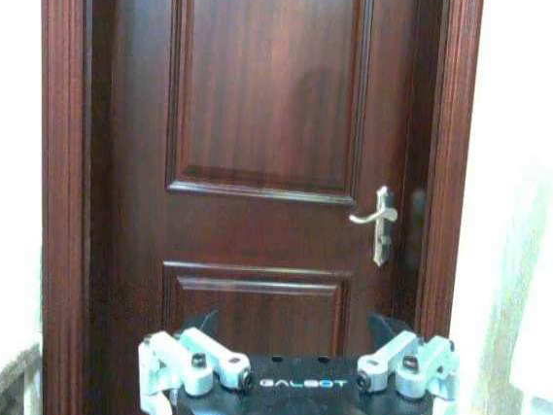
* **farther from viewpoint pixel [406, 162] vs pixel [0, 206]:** pixel [406, 162]
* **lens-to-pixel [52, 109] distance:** 58.7 cm
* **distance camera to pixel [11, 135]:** 61.0 cm
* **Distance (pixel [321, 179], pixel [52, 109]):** 55.5 cm
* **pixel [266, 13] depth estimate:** 72.2 cm
